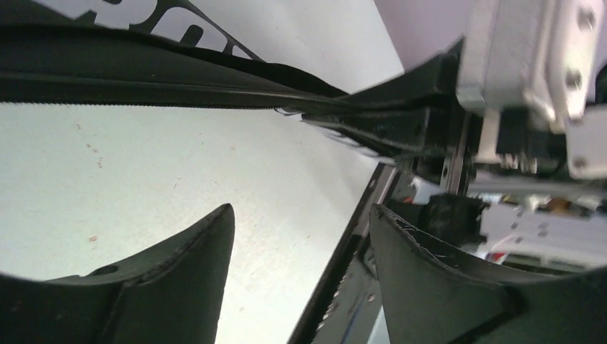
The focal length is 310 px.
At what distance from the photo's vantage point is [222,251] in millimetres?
127

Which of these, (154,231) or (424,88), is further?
(154,231)

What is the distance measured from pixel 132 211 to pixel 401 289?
23.1 centimetres

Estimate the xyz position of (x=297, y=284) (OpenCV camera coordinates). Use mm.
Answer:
(-10, 138, 382)

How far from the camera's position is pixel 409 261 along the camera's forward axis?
0.305 ft

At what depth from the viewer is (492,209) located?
16.29 inches

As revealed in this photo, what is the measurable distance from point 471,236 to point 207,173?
1.130ft

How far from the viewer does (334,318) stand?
0.428 meters

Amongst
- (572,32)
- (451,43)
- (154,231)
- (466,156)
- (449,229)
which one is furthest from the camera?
(451,43)

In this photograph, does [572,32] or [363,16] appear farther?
[363,16]

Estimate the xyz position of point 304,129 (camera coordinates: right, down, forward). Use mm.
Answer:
(-1, -56, 395)

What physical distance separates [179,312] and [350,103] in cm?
16.5

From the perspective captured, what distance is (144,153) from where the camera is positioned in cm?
25.9

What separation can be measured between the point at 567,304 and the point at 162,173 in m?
0.279

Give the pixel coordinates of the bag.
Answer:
[143,72]

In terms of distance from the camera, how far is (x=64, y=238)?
8.64 inches

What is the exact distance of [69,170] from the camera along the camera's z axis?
22.2cm

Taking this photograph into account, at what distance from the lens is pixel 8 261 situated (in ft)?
0.655
